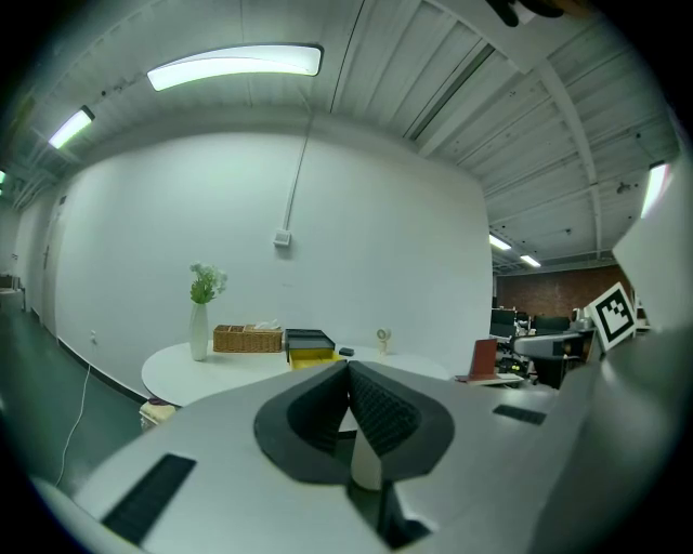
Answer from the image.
i need the depth for the box seen at (311,345)
[A] 31cm
[B] 68cm
[C] 7cm
[D] 14cm
Answer:
B
Tell me which of pixel (204,290) and pixel (301,379) is more distant from the lens.
[A] pixel (204,290)
[B] pixel (301,379)
Answer:
A
What depth does the camera see pixel (367,240) at?
[A] 107cm
[B] 62cm
Answer:
A
